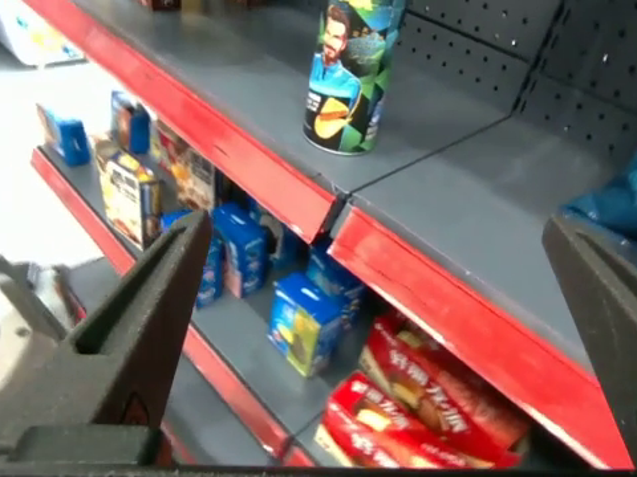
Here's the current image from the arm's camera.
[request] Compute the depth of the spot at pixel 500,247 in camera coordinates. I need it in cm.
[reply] Its depth is about 30.7 cm.
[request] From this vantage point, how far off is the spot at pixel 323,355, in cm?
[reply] Roughly 64.3 cm.
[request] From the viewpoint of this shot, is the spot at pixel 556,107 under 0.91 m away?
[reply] yes
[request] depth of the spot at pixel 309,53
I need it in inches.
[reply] That's 20.9 in.
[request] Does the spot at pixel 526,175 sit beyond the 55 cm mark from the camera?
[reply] no
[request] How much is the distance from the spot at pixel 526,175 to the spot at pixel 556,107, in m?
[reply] Estimated: 0.130 m.
